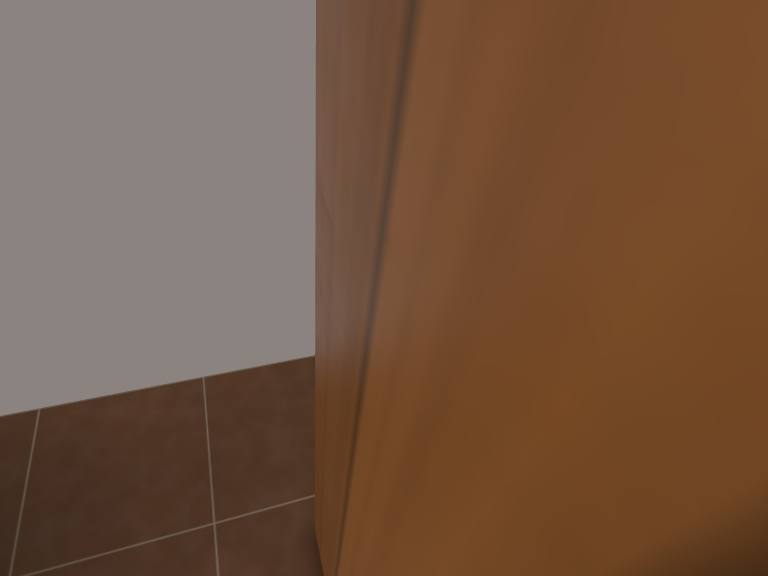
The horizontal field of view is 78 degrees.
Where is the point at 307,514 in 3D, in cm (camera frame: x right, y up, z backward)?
(-13.5, -39.9, -83.8)

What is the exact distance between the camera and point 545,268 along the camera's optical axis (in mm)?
90

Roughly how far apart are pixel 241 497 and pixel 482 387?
84.9 cm

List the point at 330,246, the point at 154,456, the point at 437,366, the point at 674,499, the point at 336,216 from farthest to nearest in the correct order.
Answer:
the point at 154,456
the point at 330,246
the point at 336,216
the point at 437,366
the point at 674,499

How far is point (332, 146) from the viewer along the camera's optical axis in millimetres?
244

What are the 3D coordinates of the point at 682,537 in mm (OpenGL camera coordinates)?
(43, -36, -69)

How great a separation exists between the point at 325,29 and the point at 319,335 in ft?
0.780

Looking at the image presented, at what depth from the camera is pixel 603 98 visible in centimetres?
7.0

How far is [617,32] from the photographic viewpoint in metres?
0.066

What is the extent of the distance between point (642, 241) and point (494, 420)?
6.6 centimetres

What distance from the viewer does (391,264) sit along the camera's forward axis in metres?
0.180

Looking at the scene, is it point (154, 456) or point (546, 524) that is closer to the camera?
point (546, 524)

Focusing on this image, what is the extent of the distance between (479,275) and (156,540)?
88.6cm

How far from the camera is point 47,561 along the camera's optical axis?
2.461ft

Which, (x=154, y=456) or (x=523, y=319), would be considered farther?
(x=154, y=456)

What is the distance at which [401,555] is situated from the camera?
23.6 cm

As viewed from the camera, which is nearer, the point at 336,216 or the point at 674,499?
the point at 674,499

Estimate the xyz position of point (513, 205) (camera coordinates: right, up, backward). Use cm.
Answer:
(2.6, 1.7, -9.7)

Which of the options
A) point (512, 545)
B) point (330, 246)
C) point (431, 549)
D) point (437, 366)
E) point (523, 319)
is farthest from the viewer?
point (330, 246)

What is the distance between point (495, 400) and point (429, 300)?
4.2cm

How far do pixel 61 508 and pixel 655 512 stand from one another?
0.995 meters

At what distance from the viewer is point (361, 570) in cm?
37.2

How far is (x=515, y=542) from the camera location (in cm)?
11.8
